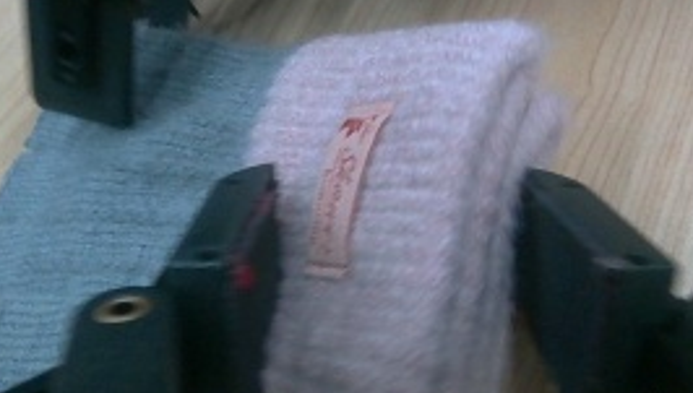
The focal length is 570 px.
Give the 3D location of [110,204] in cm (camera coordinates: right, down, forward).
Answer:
(-6.1, 0.2, 14.5)

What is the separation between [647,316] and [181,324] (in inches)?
2.25

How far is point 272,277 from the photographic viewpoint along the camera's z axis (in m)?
0.087

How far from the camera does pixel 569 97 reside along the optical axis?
12.9cm

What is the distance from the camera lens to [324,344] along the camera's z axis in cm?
8.4

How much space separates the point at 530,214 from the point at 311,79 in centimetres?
4.9

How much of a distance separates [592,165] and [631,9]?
0.045 m

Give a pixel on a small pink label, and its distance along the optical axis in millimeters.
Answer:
(350, 191), 91 millimeters

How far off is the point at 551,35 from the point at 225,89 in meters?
0.087

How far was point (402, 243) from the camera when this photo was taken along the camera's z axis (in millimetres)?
84

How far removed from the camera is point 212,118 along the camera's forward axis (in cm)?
15.2

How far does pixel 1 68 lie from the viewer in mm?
249

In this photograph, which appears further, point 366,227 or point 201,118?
point 201,118

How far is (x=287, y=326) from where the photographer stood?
0.088 meters

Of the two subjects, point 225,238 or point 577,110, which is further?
point 577,110

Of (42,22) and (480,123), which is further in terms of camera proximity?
(42,22)

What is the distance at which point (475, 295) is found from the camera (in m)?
0.083

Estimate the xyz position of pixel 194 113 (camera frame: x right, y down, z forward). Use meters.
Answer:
(-0.042, -0.023, 0.156)
